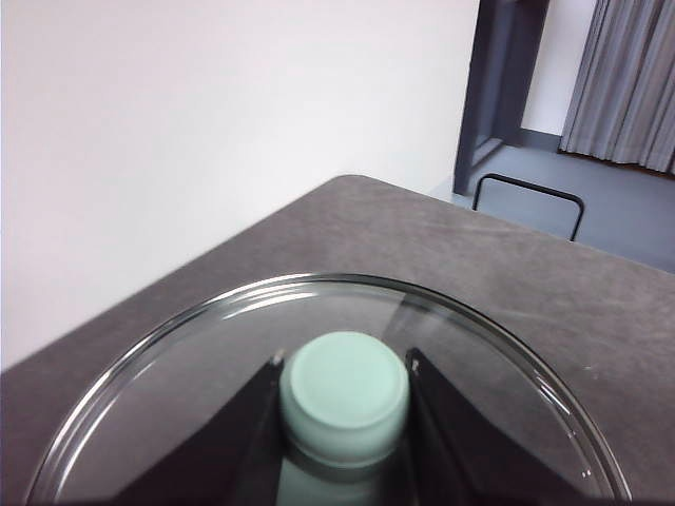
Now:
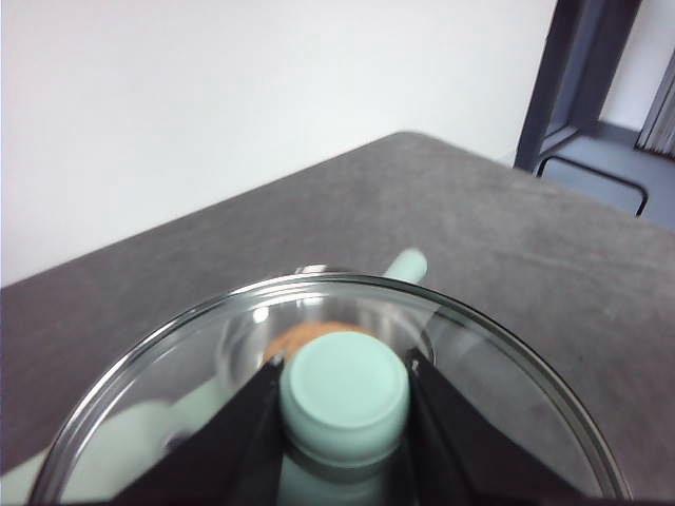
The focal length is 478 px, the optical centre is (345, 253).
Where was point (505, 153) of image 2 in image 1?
[442, 180]
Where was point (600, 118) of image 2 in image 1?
[522, 126]
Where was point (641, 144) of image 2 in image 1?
[564, 148]
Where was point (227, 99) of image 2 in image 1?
[142, 174]
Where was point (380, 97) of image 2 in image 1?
[315, 144]
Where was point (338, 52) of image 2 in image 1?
[264, 105]
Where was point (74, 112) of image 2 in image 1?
out of view
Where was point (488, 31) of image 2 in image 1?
[416, 63]
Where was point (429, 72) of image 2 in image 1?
[363, 111]
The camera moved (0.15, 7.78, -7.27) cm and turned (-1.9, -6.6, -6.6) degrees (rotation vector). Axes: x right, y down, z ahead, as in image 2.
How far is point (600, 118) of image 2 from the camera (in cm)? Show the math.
Match in image 1: (522, 126)
Lens distortion: small
With the camera's turn undone = (522, 126) rotated by (1.9, 6.6, 6.6) degrees = (605, 127)
Disparity in y = 127 - 118 = 9 px, too small to triangulate
Depth by eye: about 319.7 cm
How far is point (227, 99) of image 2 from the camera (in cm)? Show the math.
Match in image 1: (142, 174)
Lens distortion: small
With the camera's turn undone = (142, 174) rotated by (1.9, 6.6, 6.6) degrees = (214, 142)
Disparity in y = 142 - 99 = 43 px
Pixels from centre = 142 - 253 = -111 px
Depth = (focal length * move down - pixels from centre * move ahead) / disparity = (478 * 7.78 - (-111) * (-7.27)) / 43 = (3718.84 - 806.97) / 43 = 2911.87 / 43 = 67.7 cm
